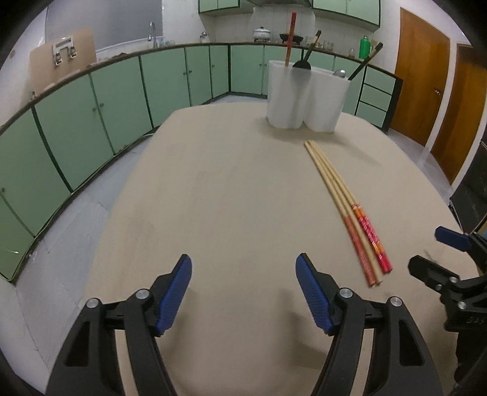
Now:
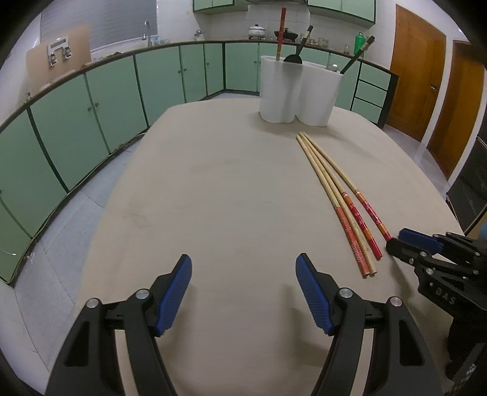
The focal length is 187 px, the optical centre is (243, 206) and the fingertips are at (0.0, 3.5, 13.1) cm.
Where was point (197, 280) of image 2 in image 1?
[197, 285]
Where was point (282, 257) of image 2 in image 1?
[283, 262]
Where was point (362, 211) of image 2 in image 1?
[371, 221]
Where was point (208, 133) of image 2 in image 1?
[216, 138]
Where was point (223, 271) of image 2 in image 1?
[224, 276]
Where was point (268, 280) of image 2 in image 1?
[270, 285]
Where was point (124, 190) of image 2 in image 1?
[131, 194]
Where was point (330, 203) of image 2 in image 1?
[337, 212]
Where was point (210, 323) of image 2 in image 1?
[210, 326]
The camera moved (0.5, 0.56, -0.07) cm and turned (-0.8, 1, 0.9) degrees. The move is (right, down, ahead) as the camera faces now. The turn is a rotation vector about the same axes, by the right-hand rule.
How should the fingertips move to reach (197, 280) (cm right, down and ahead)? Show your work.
In image 1: (197, 285)
Lens distortion: small
Without the rotation = (197, 285) rotated by (0.8, -1, -0.9) degrees = (195, 283)
Disparity in y = 283 - 280 = 3 px, too small to triangulate
Estimated depth ≈ 13.3 cm
Right of the camera ≈ -3.5 cm
Down from the camera ≈ 5.6 cm
Offset = (right, down, depth) - fingertips = (-3.5, 5.6, 13.3) - (0.0, 3.5, 13.1) = (-3.5, 2.1, 0.2) cm
Between the fingers? no
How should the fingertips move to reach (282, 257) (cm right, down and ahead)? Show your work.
In image 1: (283, 262)
Lens distortion: small
Without the rotation = (283, 262) rotated by (0.8, -1, -0.9) degrees = (280, 258)
Disparity in x = 280 - 282 = -2 px, too small to triangulate
Estimated depth ≈ 14.7 cm
Right of the camera ≈ 3.2 cm
Down from the camera ≈ 4.1 cm
Offset = (right, down, depth) - fingertips = (3.2, 4.1, 14.7) - (0.0, 3.5, 13.1) = (3.2, 0.6, 1.6) cm
Between the fingers? maybe
